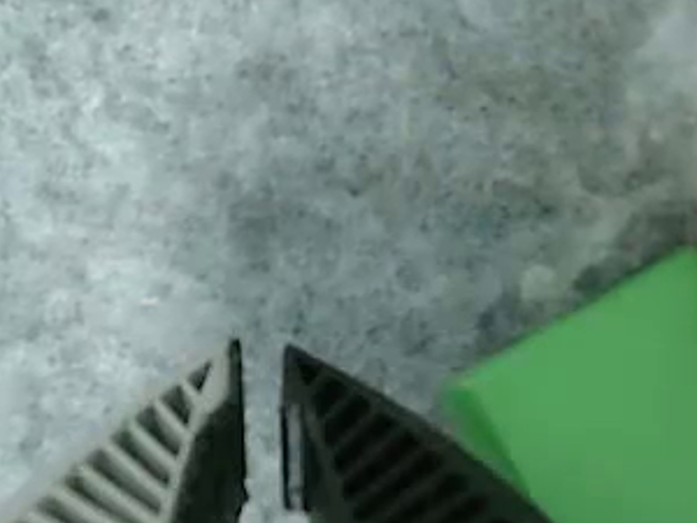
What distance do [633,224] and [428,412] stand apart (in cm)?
3.3

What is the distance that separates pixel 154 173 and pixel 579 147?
0.163 feet

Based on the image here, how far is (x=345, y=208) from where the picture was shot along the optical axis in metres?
0.123

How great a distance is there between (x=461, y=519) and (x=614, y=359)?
0.028m

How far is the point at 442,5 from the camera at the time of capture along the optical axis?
0.121 meters

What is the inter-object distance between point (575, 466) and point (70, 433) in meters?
0.059

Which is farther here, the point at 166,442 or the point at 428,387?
the point at 428,387

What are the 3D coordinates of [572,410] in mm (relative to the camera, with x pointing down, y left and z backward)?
(16, -24, -112)

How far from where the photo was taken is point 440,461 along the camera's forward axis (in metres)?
0.104

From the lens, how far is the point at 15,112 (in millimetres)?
123

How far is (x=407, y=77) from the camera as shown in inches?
4.80

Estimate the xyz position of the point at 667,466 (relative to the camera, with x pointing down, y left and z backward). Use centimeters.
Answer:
(2.2, -3.4, -11.3)

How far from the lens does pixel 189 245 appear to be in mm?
124

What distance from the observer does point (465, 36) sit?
4.78 inches

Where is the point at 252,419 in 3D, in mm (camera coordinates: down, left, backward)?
(19, 12, -127)

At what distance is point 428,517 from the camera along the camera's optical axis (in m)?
0.096

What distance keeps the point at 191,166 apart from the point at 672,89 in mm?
56

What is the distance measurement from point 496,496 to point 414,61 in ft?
0.168

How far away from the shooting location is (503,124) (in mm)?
122
